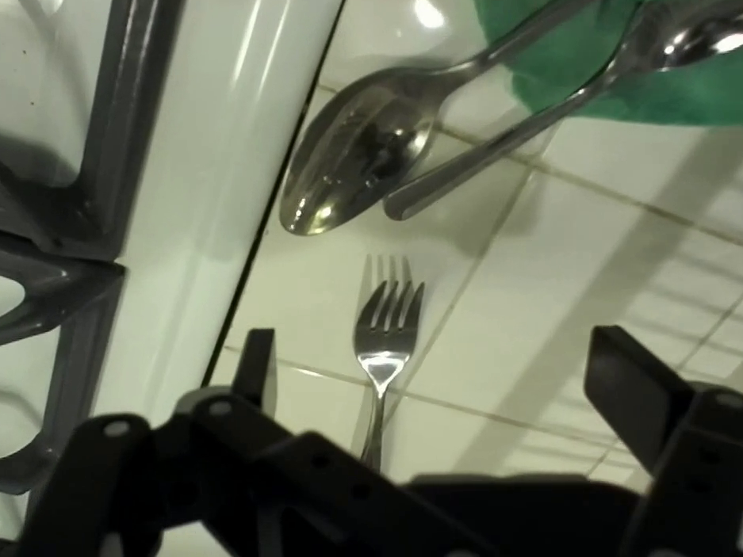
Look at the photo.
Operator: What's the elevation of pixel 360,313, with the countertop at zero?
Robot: 0.0cm
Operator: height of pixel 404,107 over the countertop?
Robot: 1.6cm
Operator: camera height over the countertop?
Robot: 18.7cm
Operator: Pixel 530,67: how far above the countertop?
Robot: 1.6cm
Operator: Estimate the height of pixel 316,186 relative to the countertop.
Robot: 2.3cm
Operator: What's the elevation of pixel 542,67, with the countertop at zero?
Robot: 1.6cm
